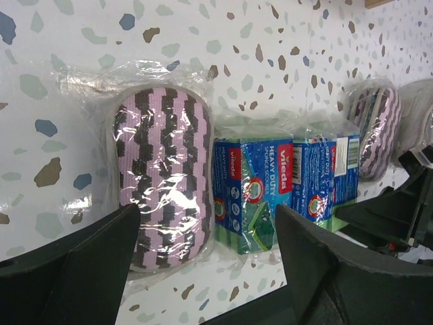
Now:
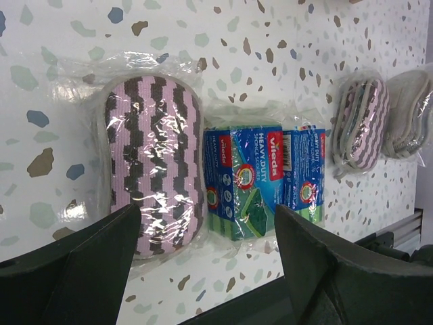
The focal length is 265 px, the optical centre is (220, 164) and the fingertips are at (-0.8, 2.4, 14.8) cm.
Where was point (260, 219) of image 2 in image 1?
[267, 232]
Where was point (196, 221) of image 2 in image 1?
[203, 234]
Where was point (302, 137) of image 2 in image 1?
[313, 150]
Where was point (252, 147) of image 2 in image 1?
[261, 160]
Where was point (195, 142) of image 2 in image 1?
[204, 155]
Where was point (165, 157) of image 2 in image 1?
[174, 169]
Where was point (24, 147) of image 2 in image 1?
[32, 157]
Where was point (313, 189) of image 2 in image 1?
[322, 202]
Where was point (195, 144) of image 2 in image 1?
[204, 157]
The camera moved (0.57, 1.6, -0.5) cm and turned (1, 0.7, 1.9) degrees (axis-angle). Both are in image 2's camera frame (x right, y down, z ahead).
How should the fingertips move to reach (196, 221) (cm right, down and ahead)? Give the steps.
Match in image 1: (203, 234)
Lens distortion: small
Corrected for the turn = (203, 234) rotated by (-1, -0.7, -1.9) degrees = (202, 240)
Parallax in y = 240 - 221 = 19 px
Pixels from centre = 240 - 164 = 76 px
Depth = (focal length × move down - pixels from centre × move ahead) / parallax = (265 × 1.6 - 76 × (-0.5)) / 19 = (424 - (-38)) / 19 = 462 / 19 = 24.3 cm
Right of the camera = (x - centre x) × depth / focal length = (196 - 220) × 24.3 / 265 = -2.2 cm
Down from the camera = (y - centre y) × depth / focal length = (221 - 164) × 24.3 / 265 = 5.2 cm
Offset = (right, down, depth) - fingertips = (-2.2, 5.2, 24.3) - (-0.8, 2.4, 14.8) = (-1.4, 2.8, 9.5) cm
Is that point where the fingertips would close? no
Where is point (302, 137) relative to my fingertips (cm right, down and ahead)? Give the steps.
Match in image 1: (313, 150)
Lens distortion: small
Corrected for the turn = (313, 150) rotated by (-1, -0.7, -1.9) degrees = (309, 152)
Parallax in y = 152 - 137 = 15 px
Pixels from centre = 152 - 164 = -12 px
Depth = (focal length × move down - pixels from centre × move ahead) / parallax = (265 × 1.6 - (-12) × (-0.5)) / 15 = (424 - 6) / 15 = 418 / 15 = 27.9 cm
Right of the camera = (x - centre x) × depth / focal length = (302 - 220) × 27.9 / 265 = 8.6 cm
Down from the camera = (y - centre y) × depth / focal length = (137 - 164) × 27.9 / 265 = -2.8 cm
Offset = (right, down, depth) - fingertips = (8.6, -2.8, 27.9) - (-0.8, 2.4, 14.8) = (9.4, -5.2, 13.1) cm
Is that point where the fingertips would close? no
